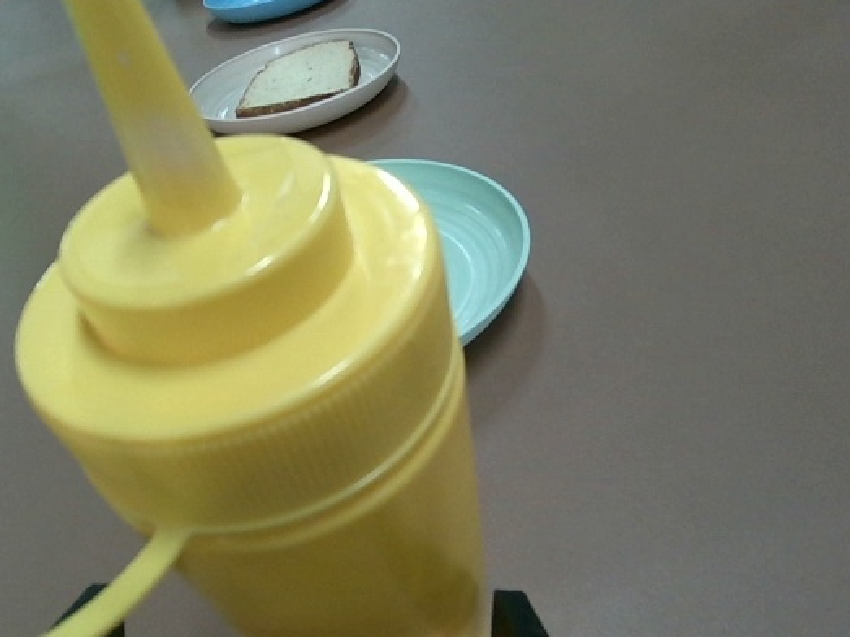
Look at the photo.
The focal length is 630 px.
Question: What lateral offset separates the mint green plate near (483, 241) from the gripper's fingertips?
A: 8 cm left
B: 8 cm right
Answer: B: 8 cm right

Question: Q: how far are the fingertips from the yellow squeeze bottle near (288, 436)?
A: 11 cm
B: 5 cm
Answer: A: 11 cm

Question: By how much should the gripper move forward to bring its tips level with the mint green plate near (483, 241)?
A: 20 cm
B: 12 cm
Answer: A: 20 cm

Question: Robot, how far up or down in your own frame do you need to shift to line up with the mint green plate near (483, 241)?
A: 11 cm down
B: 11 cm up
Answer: B: 11 cm up

